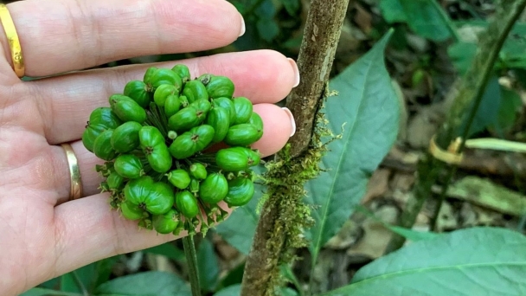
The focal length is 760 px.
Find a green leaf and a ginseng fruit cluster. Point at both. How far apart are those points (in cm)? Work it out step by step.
Green leaf: at (356, 141), depth ≈ 28.5 cm
Ginseng fruit cluster: at (176, 150), depth ≈ 21.8 cm
Offset across the image ≈ 6.0 cm
Depth offset = 28.5 - 21.8 = 6.7 cm
Straight-line distance = √(offset across the image² + depth offset²) = √(6.0² + 6.7²) = 9.0 cm
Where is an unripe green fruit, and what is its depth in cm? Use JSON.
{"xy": [155, 149], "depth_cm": 21.6}
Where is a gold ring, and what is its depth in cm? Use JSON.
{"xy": [73, 172], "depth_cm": 27.3}
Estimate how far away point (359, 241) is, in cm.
42.4
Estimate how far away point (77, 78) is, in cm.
28.1
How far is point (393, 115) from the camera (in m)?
0.285
